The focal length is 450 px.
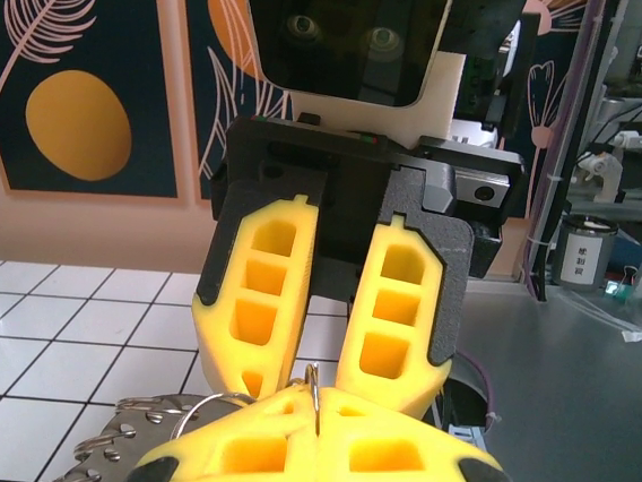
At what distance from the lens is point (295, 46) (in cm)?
12.0

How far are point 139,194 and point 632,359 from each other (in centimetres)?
79.3

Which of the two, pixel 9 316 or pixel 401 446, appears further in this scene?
pixel 9 316

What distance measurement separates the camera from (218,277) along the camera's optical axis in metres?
0.11

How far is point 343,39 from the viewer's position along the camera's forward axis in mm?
113

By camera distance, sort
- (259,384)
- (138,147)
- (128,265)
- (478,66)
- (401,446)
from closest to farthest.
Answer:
(401,446) < (259,384) < (478,66) < (138,147) < (128,265)

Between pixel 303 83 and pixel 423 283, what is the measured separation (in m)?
0.07

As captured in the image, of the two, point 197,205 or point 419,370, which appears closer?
point 419,370

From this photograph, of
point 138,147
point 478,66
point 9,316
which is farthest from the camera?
point 138,147

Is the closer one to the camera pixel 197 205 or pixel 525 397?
pixel 525 397

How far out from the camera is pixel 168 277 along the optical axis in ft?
2.43

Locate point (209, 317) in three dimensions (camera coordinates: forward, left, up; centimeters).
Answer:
(10.9, 2.7, -1.9)

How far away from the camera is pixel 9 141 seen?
2.435ft

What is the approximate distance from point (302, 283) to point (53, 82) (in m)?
0.76

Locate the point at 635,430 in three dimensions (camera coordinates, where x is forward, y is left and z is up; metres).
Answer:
(0.500, -0.350, -0.211)

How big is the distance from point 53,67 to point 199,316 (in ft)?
2.47

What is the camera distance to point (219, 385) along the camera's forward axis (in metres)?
0.11

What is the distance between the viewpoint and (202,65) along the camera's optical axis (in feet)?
2.21

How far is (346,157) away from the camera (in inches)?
5.33

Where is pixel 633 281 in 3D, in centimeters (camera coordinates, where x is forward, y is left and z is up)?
(70.9, -49.0, -6.3)

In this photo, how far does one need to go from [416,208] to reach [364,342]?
4.0 cm

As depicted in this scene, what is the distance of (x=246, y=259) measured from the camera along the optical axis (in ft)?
0.38

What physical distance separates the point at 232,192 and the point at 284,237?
0.02 meters
